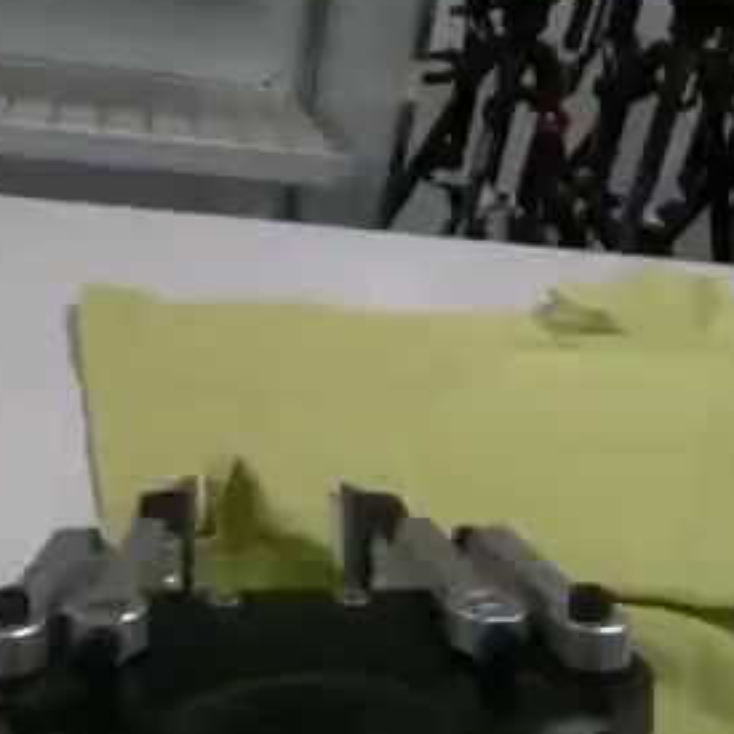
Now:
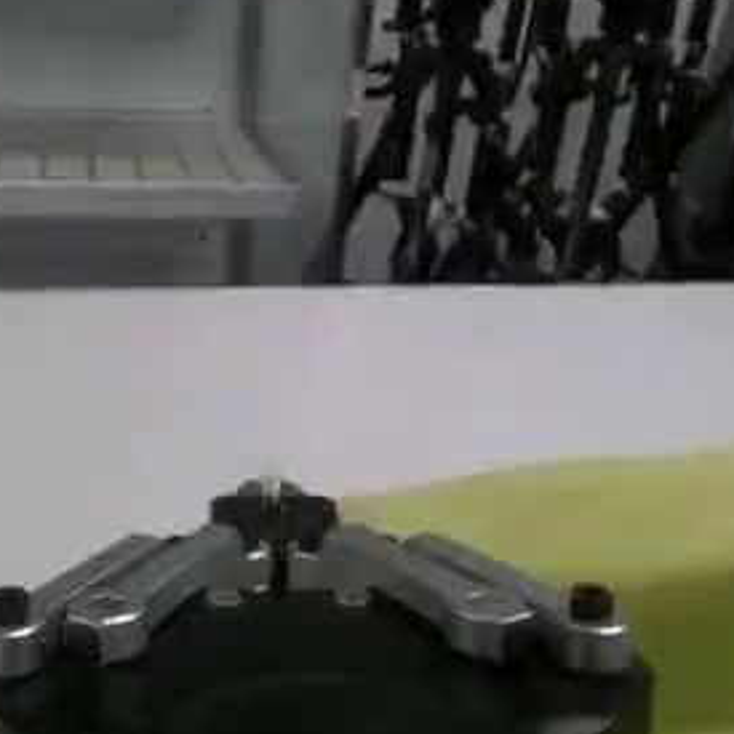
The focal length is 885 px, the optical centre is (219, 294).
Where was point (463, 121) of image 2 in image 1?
[522, 109]
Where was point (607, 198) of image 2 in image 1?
[662, 206]
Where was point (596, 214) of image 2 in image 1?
[650, 220]
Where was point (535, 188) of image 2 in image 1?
[589, 187]
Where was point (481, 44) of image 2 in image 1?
[547, 34]
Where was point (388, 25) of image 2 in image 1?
[455, 11]
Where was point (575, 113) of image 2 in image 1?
[636, 114]
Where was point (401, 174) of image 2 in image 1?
[455, 163]
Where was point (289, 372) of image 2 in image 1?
[328, 297]
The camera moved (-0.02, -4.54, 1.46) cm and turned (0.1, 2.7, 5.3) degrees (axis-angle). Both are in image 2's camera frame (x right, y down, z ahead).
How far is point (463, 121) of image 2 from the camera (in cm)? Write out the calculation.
In image 1: (522, 109)
Lens distortion: small
With the camera's turn undone = (522, 109) rotated by (-0.1, -2.7, -5.3) degrees = (458, 88)
Shift in y = 88 - 121 = -33 px
Pixels from centre = 88 - 294 = -206 px
Depth = (focal length × move down - pixels from centre × move ahead) / shift = (885 × (-4.54) - (-206) × 1.46) / (-33) = (-4017.9 - (-300.76)) / (-33) = -3717.14 / (-33) = 112.6 cm
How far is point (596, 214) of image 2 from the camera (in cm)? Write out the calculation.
In image 1: (650, 220)
Lens distortion: small
With the camera's turn undone = (650, 220) rotated by (-0.1, -2.7, -5.3) degrees = (591, 186)
Shift in y = 186 - 214 = -28 px
Pixels from centre = 186 - 294 = -108 px
Depth = (focal length × move down - pixels from centre × move ahead) / shift = (885 × (-4.54) - (-108) × 1.46) / (-28) = (-4017.9 - (-157.68)) / (-28) = -3860.22 / (-28) = 137.9 cm
